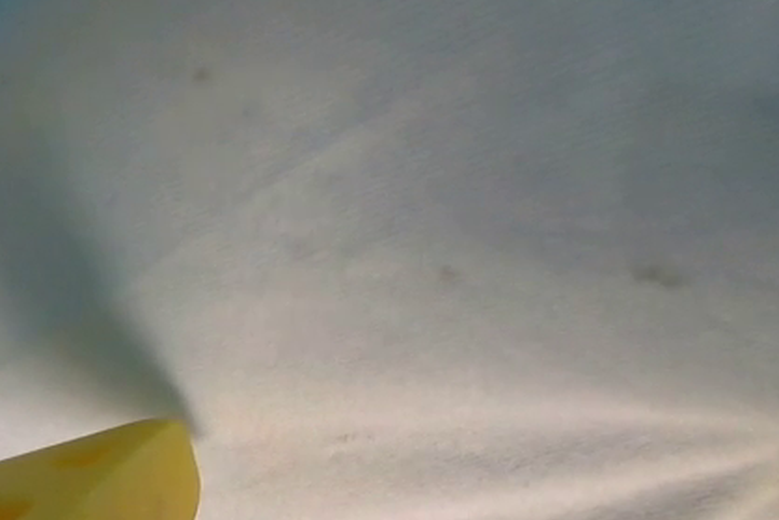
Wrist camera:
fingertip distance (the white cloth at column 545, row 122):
5 centimeters
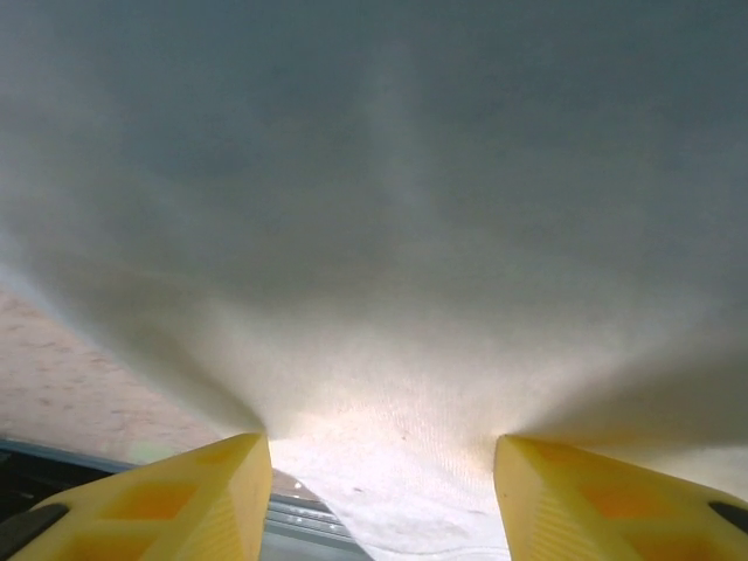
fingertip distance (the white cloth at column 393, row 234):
5 centimeters
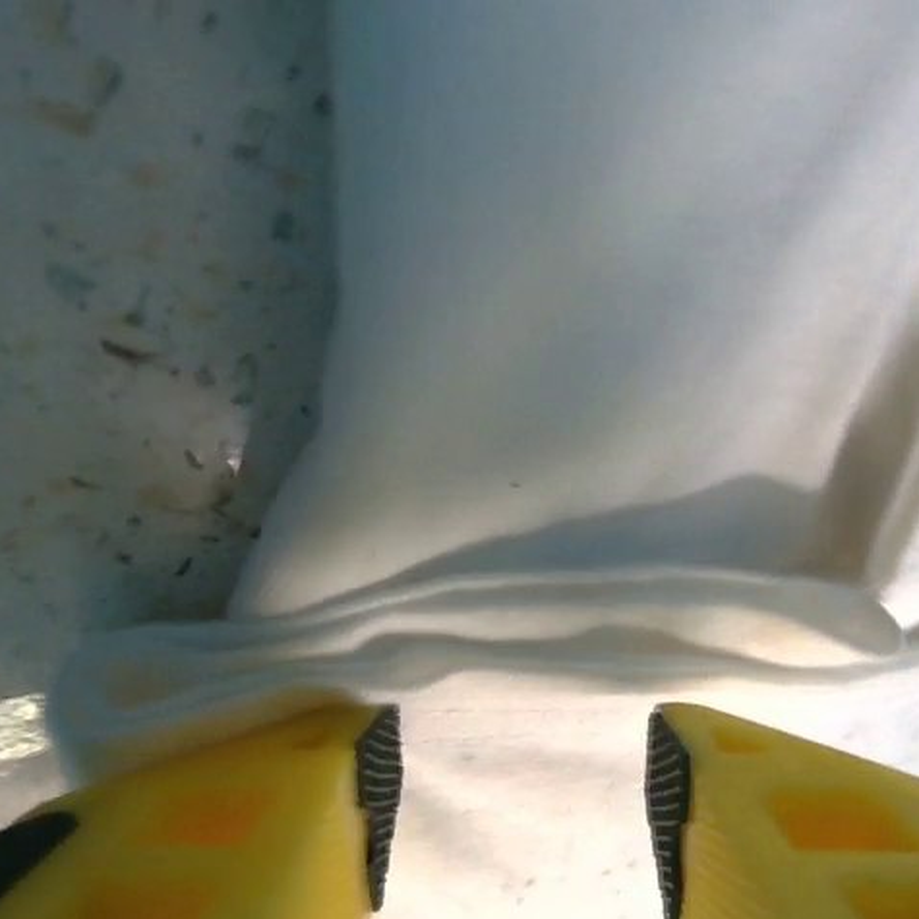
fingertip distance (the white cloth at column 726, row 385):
5 centimeters
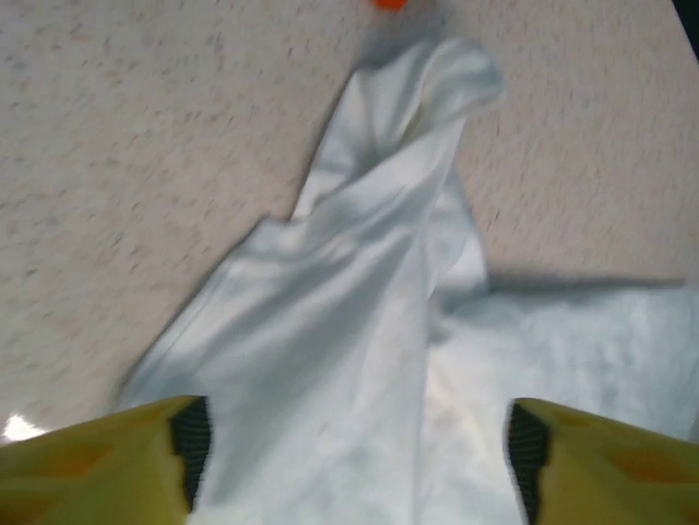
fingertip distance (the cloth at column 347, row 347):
16 centimeters
